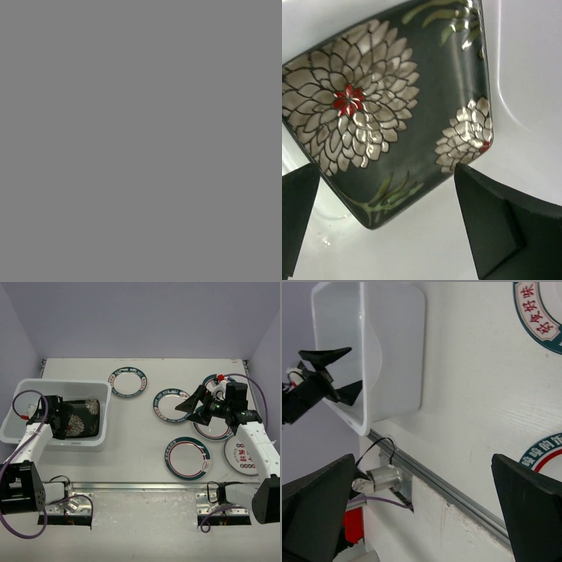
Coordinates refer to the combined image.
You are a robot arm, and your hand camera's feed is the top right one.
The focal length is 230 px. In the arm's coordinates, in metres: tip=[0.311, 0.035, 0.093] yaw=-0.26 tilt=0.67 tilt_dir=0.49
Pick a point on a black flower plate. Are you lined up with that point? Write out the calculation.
Black flower plate: at (376, 111)
Going straight down, the gripper lands at: (348, 131)
Error right in the picture ≈ 0.028 m
Error up in the picture ≈ 0.015 m
Picture right, in the arm's axes = (cos(yaw), sin(yaw)) = (cos(-0.26), sin(-0.26)) = (0.966, -0.257)
Picture up, in the arm's axes = (-sin(yaw), cos(yaw)) = (0.257, 0.966)
Move = error right · picture right + error up · picture up = 0.028 · (0.966, -0.257) + 0.015 · (0.257, 0.966) = (0.031, 0.007) m
Goal = tip + move = (0.311, 0.035) + (0.031, 0.007) = (0.342, 0.042) m
Distance to move = √(0.031² + 0.007²) = 0.032 m
Lined up (within 0.02 m)? 0.032 ≥ 0.02, so no
